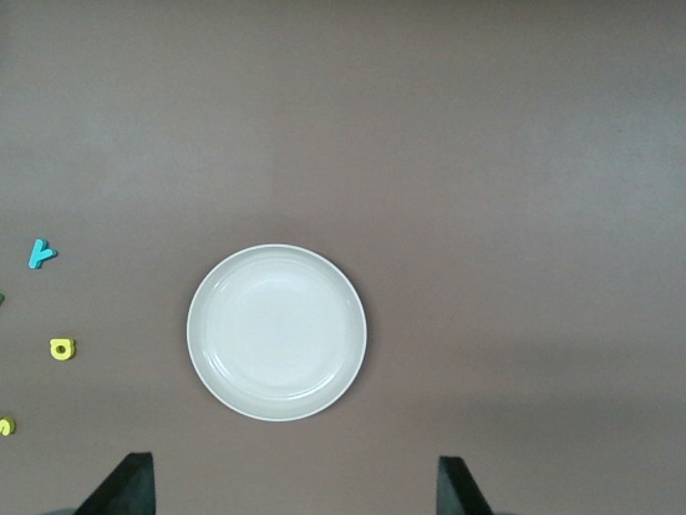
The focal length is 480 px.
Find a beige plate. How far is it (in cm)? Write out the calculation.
Pixel: (277, 332)
Edges: (187, 332), (367, 332)
Span in the image = 367 - 187 = 180 px
Real span: about 20.1 cm
Depth = focal length * real span / span in the image = 480 * 20.1 / 180 = 53.6 cm
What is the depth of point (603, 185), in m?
0.525
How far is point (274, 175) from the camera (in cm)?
53.5
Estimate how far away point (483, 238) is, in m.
0.536
